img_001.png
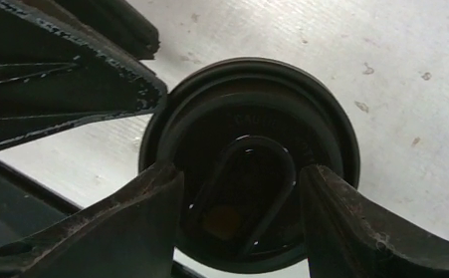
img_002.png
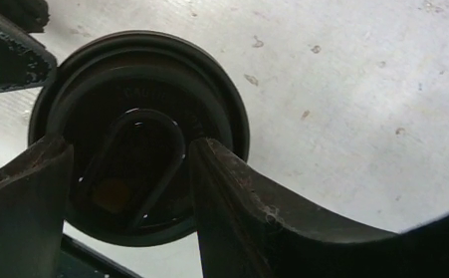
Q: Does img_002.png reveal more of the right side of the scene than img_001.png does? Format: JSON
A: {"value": "yes"}
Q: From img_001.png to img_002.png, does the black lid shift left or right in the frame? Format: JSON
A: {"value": "left"}
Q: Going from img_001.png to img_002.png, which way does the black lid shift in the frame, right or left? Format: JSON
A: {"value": "left"}
